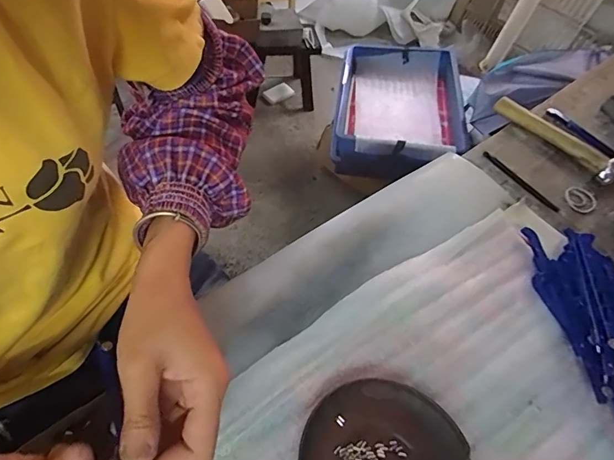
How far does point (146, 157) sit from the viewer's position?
12.11 inches

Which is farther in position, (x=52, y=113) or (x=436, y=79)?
(x=436, y=79)

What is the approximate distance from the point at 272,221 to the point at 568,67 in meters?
0.737

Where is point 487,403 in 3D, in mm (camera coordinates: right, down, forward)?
(133, 129, 339)

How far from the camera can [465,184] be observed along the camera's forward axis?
18.09 inches

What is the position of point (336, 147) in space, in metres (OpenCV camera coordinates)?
(0.067, -0.196, 0.984)

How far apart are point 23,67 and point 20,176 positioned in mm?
61

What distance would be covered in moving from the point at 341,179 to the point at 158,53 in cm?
96.8

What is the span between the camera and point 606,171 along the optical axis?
1.607 feet

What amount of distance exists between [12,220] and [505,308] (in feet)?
1.269

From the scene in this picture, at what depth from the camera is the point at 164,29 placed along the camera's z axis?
247 mm

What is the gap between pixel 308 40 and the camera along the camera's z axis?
1.232 m

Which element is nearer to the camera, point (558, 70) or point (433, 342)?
point (433, 342)

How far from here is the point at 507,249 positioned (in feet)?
1.406

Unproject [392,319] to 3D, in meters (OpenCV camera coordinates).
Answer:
(0.068, 0.072, 0.355)

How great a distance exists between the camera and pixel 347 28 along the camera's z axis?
5.298ft

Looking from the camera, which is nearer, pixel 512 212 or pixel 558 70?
pixel 512 212

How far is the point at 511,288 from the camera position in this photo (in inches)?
15.82

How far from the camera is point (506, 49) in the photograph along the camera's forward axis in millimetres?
1166

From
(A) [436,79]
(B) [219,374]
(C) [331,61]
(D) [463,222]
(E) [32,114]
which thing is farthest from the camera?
(C) [331,61]

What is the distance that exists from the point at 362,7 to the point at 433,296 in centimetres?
151.1

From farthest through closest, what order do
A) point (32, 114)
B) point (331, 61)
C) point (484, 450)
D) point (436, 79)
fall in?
point (331, 61)
point (436, 79)
point (484, 450)
point (32, 114)

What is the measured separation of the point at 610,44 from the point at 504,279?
88.7 centimetres
